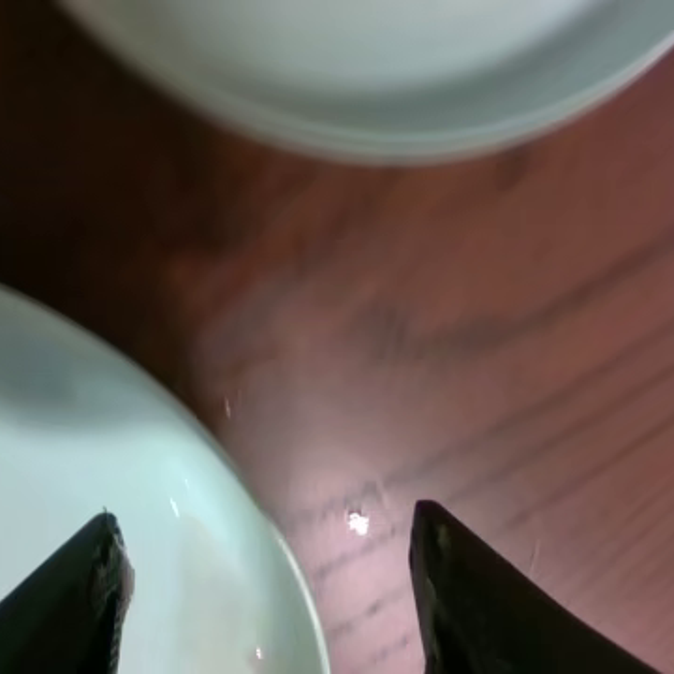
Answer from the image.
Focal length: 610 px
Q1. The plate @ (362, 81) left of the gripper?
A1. no

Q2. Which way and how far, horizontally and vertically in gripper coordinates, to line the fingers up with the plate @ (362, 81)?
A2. 3 centimetres to the right and 7 centimetres up

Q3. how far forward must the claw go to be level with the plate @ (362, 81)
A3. 9 centimetres

